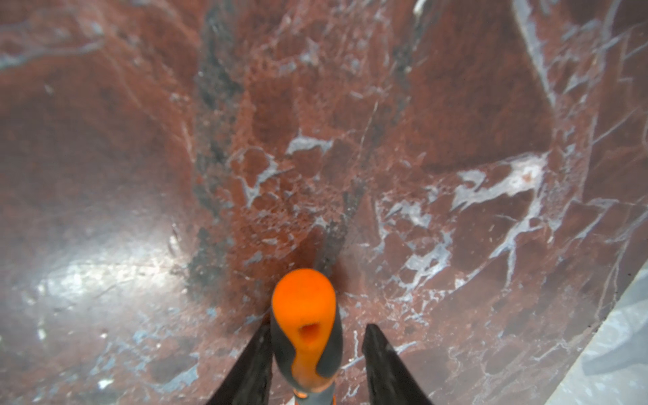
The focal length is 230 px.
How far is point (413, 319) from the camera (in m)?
0.12
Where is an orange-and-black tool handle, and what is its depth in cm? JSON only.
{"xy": [304, 314], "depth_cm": 7.2}
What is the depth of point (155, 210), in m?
0.07
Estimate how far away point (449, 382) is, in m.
0.16
